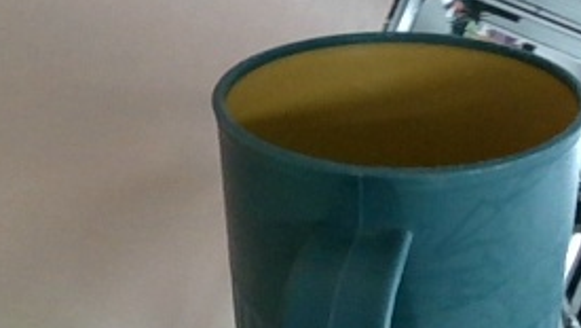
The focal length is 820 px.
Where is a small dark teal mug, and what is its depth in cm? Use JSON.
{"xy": [459, 134], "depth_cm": 20.5}
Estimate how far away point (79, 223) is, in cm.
70.2
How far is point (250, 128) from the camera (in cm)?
17.9
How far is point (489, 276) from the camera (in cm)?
14.6
